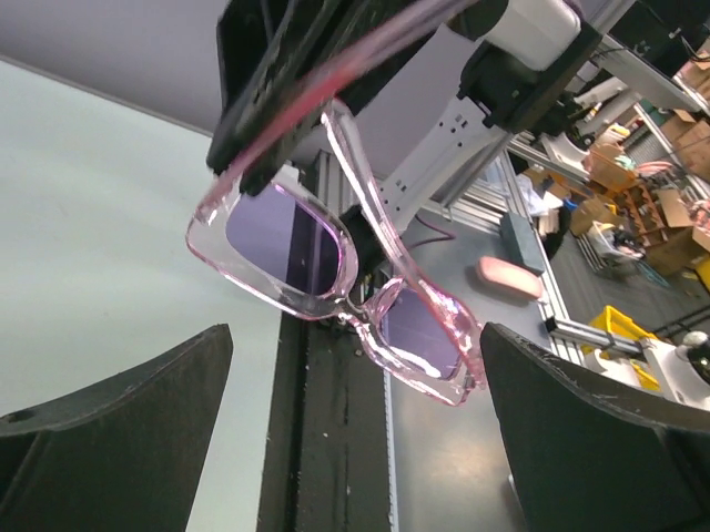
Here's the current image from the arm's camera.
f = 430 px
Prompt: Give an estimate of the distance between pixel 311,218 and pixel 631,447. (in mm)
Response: Approximately 722 millimetres

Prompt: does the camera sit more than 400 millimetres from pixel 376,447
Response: Yes

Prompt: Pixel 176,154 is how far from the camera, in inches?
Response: Approximately 27.9 inches

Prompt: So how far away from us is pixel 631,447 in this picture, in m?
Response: Approximately 0.066 metres

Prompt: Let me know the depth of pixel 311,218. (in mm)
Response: Approximately 768 millimetres

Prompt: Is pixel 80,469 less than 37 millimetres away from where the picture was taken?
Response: No

